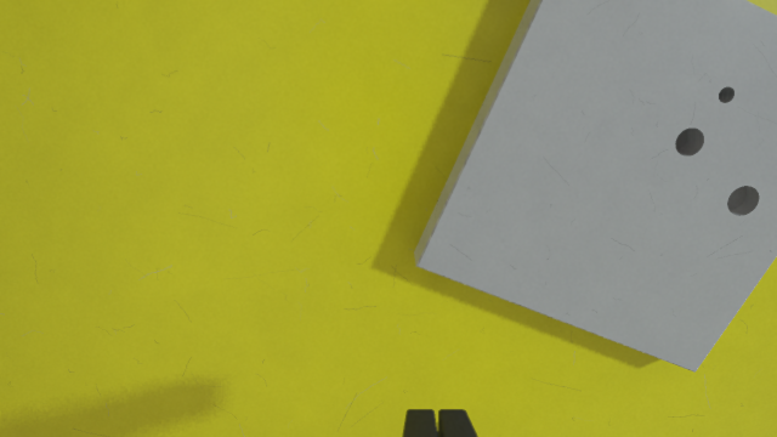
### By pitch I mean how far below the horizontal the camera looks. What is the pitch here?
71 deg.

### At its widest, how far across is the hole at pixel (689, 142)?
8 mm.

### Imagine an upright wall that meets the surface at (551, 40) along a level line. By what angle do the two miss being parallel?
90 deg.

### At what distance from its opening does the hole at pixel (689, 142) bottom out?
8 mm.

